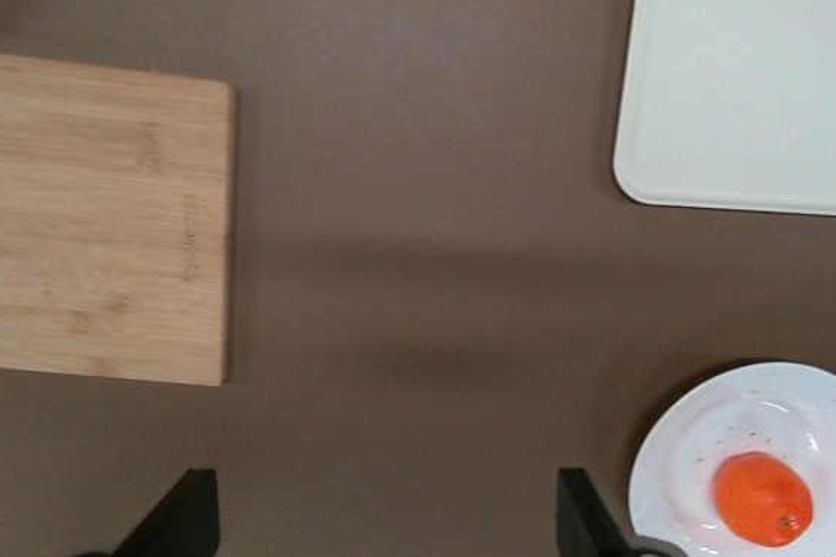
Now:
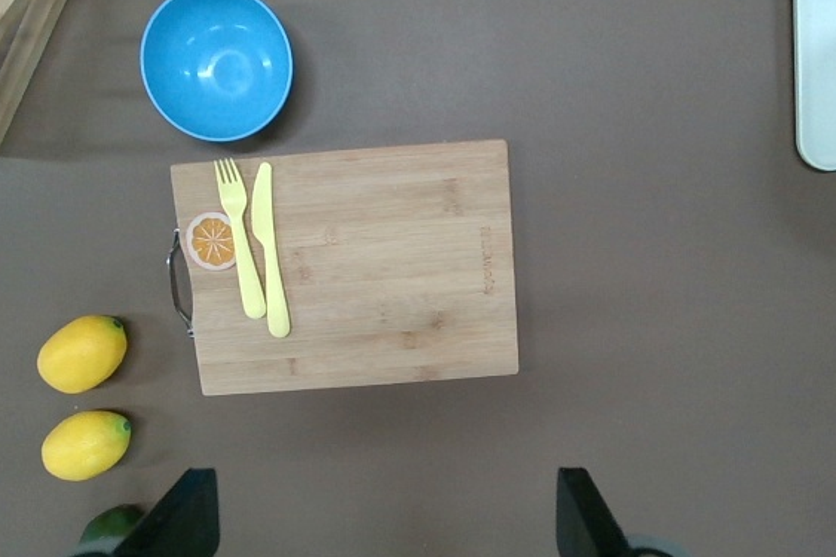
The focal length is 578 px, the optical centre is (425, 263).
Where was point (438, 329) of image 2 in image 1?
[119, 314]
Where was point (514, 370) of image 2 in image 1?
[214, 381]
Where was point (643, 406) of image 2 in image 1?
[378, 448]
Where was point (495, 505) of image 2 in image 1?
hidden
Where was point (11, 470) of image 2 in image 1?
out of view
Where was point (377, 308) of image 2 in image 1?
[40, 275]
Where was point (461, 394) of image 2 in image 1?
[149, 398]
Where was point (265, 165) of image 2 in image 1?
out of view
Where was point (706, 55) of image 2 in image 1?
[517, 22]
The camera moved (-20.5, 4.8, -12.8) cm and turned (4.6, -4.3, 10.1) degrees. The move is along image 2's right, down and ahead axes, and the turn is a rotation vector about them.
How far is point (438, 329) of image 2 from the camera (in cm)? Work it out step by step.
Same point in image 1: (119, 314)
Lens distortion: small
Without the rotation = (119, 314) rotated by (-4.6, 4.3, -10.1) degrees = (186, 407)
Parallax in x = 186 - 438 = -252 px
Pixels from centre = 186 - 425 = -239 px
Depth = (focal length * move right - pixels from centre * move ahead) / parallax = (578 * (-20.5) - (-239) * (-12.8)) / (-252) = (-11849 - 3059.2) / (-252) = -14908.2 / (-252) = 59.2 cm
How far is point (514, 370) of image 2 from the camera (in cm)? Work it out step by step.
Same point in image 1: (214, 381)
Lens distortion: small
Without the rotation = (214, 381) rotated by (-4.6, 4.3, -10.1) degrees = (285, 458)
Parallax in x = 285 - 514 = -229 px
Pixels from centre = 285 - 425 = -140 px
Depth = (focal length * move right - pixels from centre * move ahead) / parallax = (578 * (-20.5) - (-140) * (-12.8)) / (-229) = (-11849 - 1792) / (-229) = -13641 / (-229) = 59.6 cm
